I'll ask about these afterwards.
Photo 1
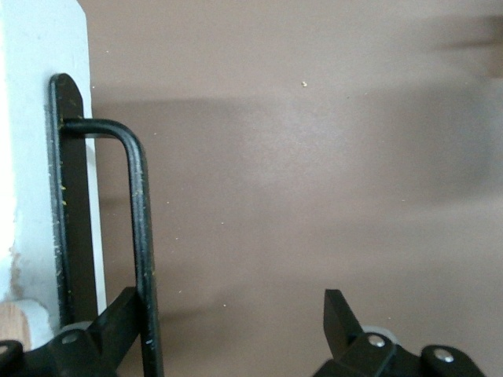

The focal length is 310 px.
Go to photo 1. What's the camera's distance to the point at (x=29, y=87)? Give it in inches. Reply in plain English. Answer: It's about 5.1 inches away.
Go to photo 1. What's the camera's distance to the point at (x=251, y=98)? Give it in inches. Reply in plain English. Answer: Maybe 12.2 inches.
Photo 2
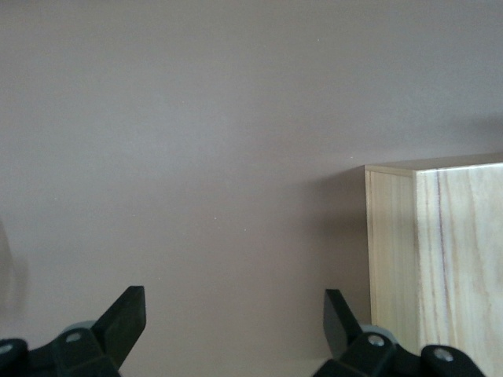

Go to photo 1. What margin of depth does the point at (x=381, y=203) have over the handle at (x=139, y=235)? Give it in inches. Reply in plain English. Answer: The point at (x=381, y=203) is farther by 7.5 inches.
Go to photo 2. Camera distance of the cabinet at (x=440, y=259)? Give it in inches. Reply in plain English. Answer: 16.3 inches from the camera.
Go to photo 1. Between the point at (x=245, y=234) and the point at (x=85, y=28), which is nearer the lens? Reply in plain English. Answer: The point at (x=85, y=28) is nearer.
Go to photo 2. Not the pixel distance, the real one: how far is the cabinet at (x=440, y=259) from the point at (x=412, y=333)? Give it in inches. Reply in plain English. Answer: It's about 5.2 inches.
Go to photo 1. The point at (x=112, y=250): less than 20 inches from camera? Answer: yes
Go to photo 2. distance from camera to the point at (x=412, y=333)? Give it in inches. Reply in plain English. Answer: 18.1 inches, roughly.
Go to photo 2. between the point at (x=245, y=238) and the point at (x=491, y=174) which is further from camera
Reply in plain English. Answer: It's the point at (x=245, y=238).
